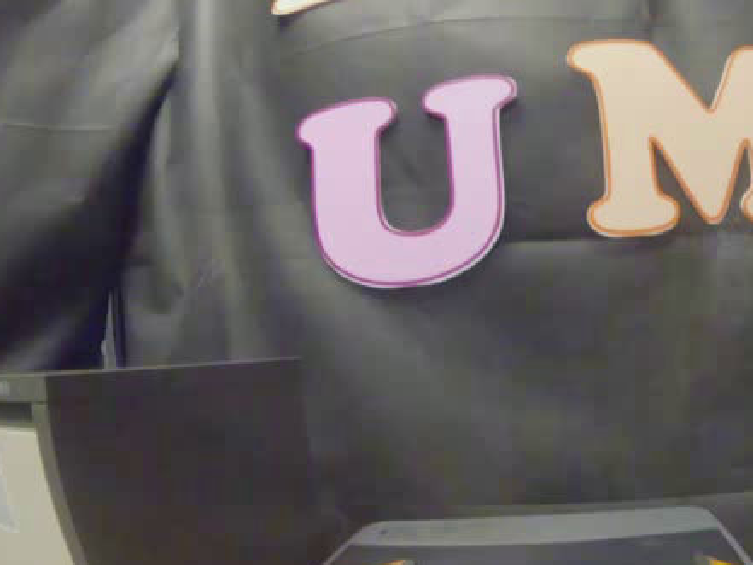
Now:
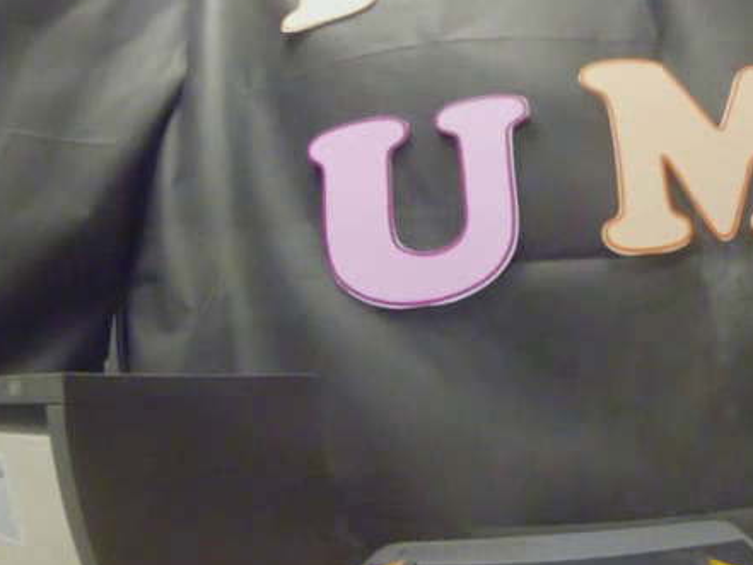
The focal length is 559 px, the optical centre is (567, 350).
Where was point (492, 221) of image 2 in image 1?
[479, 201]
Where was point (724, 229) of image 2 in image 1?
[713, 212]
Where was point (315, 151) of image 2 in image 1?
[304, 132]
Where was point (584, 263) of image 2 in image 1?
[570, 244]
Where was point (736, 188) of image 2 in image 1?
[726, 171]
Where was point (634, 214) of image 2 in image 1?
[621, 195]
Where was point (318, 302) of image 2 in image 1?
[307, 282]
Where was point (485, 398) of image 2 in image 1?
[471, 379]
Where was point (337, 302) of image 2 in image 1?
[325, 282]
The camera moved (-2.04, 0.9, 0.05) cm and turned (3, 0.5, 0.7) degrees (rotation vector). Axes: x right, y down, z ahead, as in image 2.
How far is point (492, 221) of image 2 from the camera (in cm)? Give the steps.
Match in image 1: (479, 201)
Lens distortion: too large to triangulate
Depth by eye ~ 56.8 cm
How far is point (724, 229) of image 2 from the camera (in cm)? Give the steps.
Match in image 1: (713, 212)
Lens distortion: too large to triangulate
Depth by eye ~ 57.4 cm
